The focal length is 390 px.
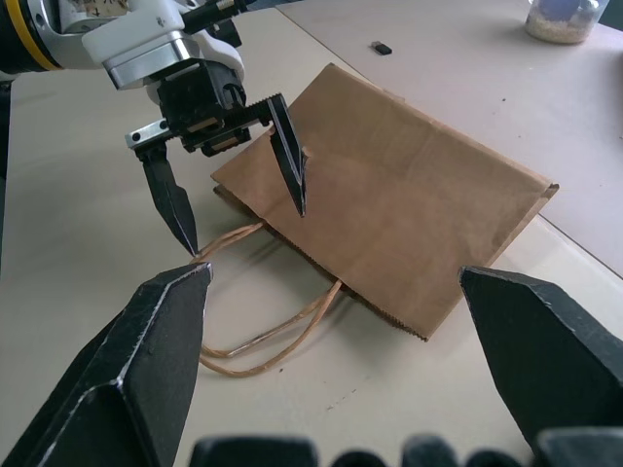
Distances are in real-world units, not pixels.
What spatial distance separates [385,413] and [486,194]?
0.154 metres

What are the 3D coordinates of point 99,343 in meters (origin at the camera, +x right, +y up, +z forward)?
(-0.034, -0.018, 0.063)

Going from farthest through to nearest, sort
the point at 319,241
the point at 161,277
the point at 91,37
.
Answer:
the point at 319,241, the point at 91,37, the point at 161,277

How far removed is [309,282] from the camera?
255mm

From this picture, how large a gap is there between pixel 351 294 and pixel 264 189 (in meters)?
0.102

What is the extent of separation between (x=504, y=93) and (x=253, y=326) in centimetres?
36.3

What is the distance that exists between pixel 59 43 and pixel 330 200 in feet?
0.644

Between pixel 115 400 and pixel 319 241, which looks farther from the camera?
pixel 319 241

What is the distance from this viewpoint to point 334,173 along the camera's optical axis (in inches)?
11.34

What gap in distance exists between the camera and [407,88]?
0.427 meters

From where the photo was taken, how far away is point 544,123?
1.208 ft

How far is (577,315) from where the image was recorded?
6.8 cm

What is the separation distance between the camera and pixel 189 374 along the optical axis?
8.4 centimetres

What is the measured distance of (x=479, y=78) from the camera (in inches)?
17.20

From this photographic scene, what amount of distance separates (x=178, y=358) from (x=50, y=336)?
0.673 feet

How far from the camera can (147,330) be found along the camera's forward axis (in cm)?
6.6

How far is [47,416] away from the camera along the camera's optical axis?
54 mm

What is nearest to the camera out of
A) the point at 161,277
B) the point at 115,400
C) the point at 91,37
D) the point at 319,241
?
the point at 115,400

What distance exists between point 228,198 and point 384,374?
0.178 metres

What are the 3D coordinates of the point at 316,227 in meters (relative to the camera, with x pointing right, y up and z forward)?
(0.007, 0.005, 0.271)

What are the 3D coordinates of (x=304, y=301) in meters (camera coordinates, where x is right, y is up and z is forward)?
(-0.002, -0.043, 0.246)
